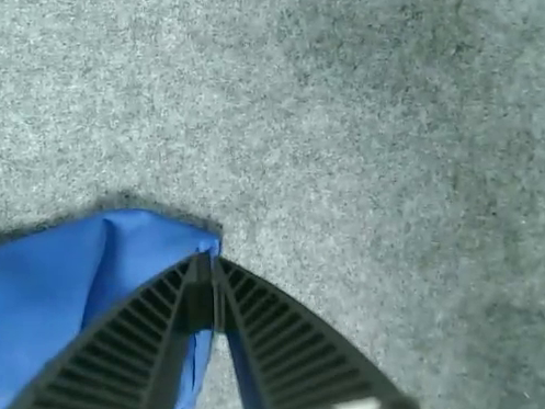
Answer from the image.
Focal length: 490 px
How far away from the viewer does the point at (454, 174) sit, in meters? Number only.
0.237
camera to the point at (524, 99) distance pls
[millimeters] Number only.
231
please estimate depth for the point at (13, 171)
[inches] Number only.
9.4
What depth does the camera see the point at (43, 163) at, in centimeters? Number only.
23.8
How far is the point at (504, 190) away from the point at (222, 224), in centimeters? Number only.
13.3
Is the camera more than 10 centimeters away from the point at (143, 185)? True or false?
true
